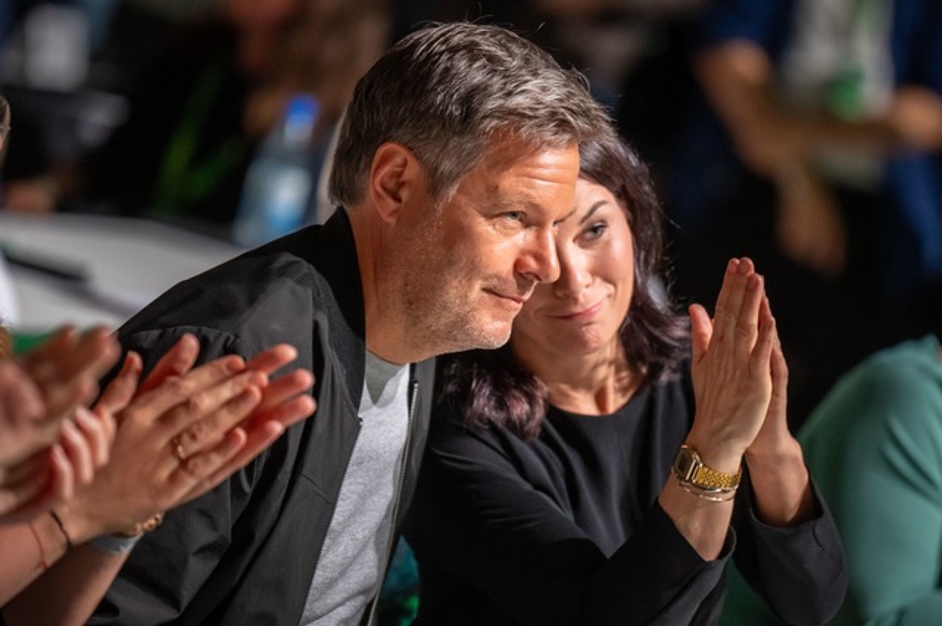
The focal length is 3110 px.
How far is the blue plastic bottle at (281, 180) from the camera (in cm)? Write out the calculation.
Endpoints: (301, 93), (261, 245)
Actual size ≈ 37.5 cm
Size in the image = √((301 - 261)² + (245 - 93)²) = 157 px
Depth = focal length × actual size / size in the image = 3110 × 37.5 / 157 = 742.8 cm
